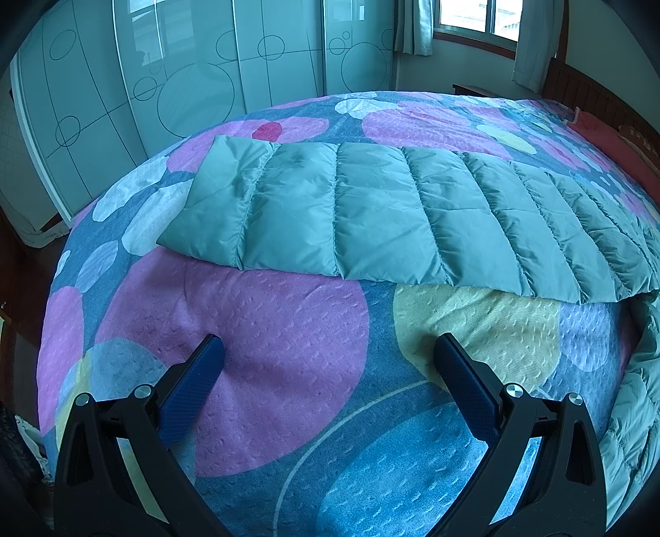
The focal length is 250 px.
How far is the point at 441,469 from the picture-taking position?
2.65 inches

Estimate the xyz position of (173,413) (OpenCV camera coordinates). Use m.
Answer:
(-0.051, 0.048, 0.060)

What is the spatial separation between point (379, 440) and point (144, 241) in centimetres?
18.6

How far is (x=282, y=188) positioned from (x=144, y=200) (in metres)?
0.14

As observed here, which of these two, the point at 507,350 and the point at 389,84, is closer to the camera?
the point at 507,350

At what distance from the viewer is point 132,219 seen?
16.4 cm

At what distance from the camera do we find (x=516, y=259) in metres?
0.11

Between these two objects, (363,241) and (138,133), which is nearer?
(363,241)

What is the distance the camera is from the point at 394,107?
0.29 m

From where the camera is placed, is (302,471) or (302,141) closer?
(302,471)

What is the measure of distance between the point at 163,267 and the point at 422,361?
15.0 cm

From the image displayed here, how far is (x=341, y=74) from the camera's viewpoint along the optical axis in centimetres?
157.6

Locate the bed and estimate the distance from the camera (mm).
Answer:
(288, 329), 108 mm

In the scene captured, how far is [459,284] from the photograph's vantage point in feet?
0.36

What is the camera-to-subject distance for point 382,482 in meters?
0.07

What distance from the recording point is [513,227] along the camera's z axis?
12.5cm

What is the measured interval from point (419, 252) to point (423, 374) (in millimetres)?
56

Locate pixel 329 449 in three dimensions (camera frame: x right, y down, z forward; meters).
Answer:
(0.000, 0.068, 0.076)
